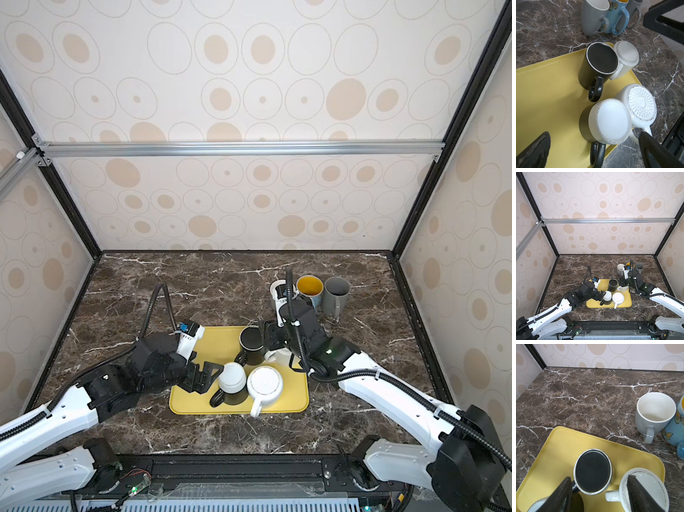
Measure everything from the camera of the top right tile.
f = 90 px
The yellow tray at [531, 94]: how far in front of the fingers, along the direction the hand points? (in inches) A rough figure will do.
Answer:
5 in from the fingertips.
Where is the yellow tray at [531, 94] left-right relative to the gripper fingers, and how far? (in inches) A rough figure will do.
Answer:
6 in left, more or less.
